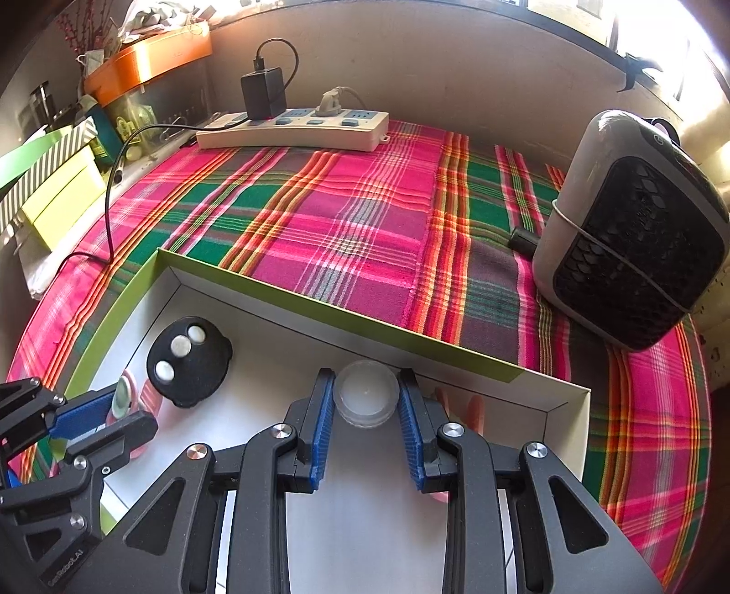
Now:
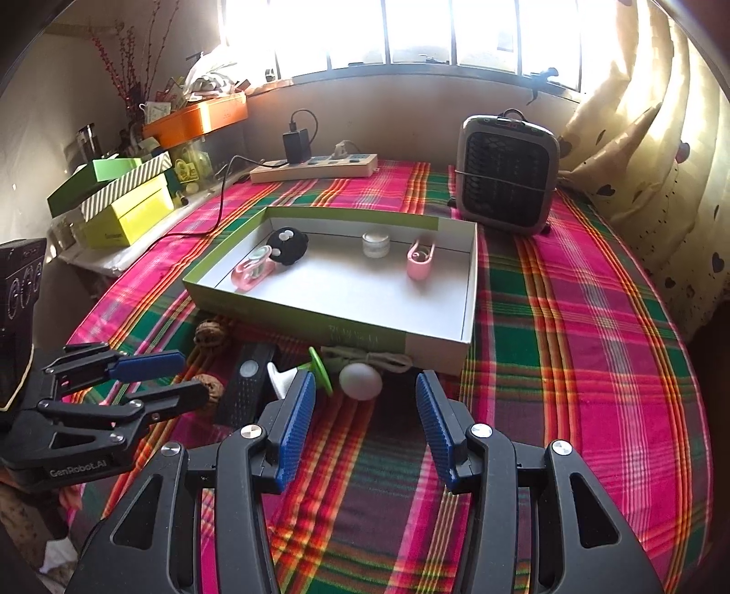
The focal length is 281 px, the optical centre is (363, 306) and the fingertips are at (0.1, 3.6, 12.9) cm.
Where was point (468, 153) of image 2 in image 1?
[602, 192]
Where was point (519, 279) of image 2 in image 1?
[600, 463]
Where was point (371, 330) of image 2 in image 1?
out of view
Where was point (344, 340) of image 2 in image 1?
out of view
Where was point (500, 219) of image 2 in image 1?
[603, 327]
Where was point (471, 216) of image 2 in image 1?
[556, 303]
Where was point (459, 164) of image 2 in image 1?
[569, 196]
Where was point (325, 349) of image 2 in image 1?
out of view
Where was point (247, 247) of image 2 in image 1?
[136, 334]
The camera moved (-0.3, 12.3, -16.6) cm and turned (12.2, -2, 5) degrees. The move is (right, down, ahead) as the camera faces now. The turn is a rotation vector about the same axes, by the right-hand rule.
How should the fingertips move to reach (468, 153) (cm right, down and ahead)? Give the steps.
Match in image 1: (602, 192)
Lens distortion: too large to triangulate
Estimated depth ≈ 25.9 cm
Right of the camera ≈ 11.5 cm
Down from the camera ≈ -16.7 cm
From the fingertips = (right, down, depth) − fingertips = (11.5, -16.7, 25.9) − (0.1, 3.6, 12.9) = (11.4, -20.3, 13.0) cm
Between the fingers? no
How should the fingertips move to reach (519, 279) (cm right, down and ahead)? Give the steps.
Match in image 1: (600, 463)
Lens distortion: too large to triangulate
Estimated depth ≈ 23.7 cm
Right of the camera ≈ 14.9 cm
Down from the camera ≈ -2.6 cm
From the fingertips = (right, down, depth) − fingertips = (14.9, -2.6, 23.7) − (0.1, 3.6, 12.9) = (14.8, -6.2, 10.8) cm
Between the fingers? no
